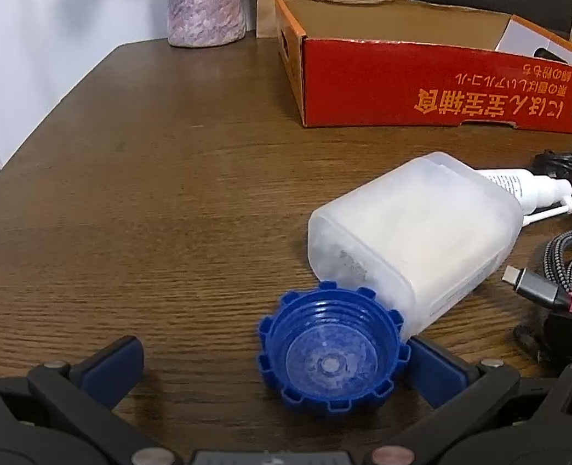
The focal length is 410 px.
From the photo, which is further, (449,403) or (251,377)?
(251,377)

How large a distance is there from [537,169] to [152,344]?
10.53 inches

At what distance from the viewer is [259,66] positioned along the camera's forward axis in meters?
0.421

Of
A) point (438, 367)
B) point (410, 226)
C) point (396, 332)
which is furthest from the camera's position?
point (410, 226)

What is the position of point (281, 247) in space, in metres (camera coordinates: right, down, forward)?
(-0.002, 0.008, 0.205)

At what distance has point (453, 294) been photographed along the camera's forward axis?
0.505 feet

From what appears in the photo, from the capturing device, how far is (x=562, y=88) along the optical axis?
0.932 ft

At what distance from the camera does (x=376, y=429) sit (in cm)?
13.3

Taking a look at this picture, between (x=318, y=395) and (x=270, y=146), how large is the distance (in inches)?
7.58

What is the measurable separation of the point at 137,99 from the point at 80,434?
1.179ft

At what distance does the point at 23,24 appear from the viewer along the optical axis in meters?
0.528

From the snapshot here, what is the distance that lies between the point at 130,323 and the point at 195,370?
0.132 ft

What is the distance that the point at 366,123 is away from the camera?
30.3 centimetres

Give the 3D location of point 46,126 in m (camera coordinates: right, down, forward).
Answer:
(-0.228, -0.102, 0.335)

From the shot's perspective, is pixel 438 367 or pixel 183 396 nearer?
pixel 438 367

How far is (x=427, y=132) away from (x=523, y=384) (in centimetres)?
25.1

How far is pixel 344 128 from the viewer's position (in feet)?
0.997

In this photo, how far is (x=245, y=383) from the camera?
14.9 cm

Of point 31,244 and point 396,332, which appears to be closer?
point 396,332

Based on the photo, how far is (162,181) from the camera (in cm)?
25.3

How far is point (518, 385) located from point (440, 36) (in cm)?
50.5

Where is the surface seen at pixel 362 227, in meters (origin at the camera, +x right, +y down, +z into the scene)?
(0.030, -0.002, 0.156)

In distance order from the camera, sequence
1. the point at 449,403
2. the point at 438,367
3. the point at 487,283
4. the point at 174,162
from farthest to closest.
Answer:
the point at 174,162
the point at 487,283
the point at 438,367
the point at 449,403
